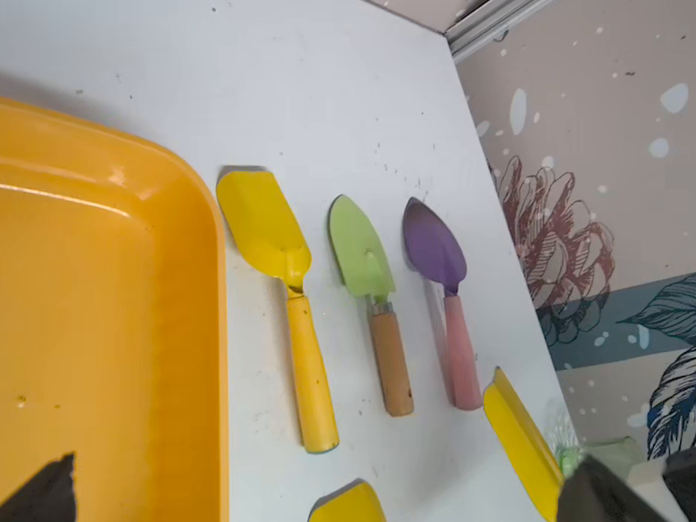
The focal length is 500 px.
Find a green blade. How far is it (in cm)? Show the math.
Pixel: (355, 239)
Edge pixels: (340, 195), (374, 297)
Apparent span = sqrt((374 - 340)**2 + (297 - 195)**2) = 108 px
Physical span ~ 9.5 cm
Distance from the camera = focal length * physical span / apparent span = 500 * 9.5 / 108 = 44.0 cm
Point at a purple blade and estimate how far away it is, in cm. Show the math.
Pixel: (433, 251)
Edge pixels: (403, 219), (463, 279)
Apparent span = sqrt((463 - 403)**2 + (279 - 219)**2) = 85 px
Physical span ~ 8.5 cm
Distance from the camera = focal length * physical span / apparent span = 500 * 8.5 / 85 = 50.0 cm
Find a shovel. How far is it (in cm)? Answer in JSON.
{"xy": [261, 220], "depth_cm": 37.4}
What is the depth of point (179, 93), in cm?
39.4
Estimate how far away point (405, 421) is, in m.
0.443
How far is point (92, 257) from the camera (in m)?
0.297
